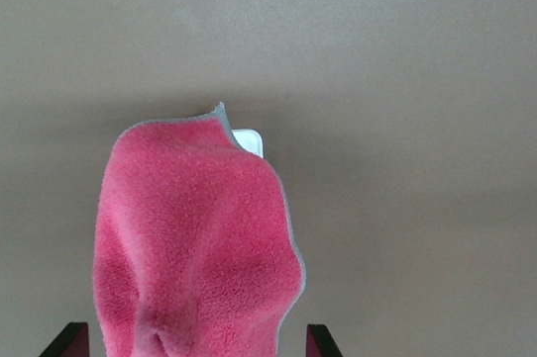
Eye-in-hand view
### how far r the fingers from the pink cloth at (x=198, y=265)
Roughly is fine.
~3 cm.

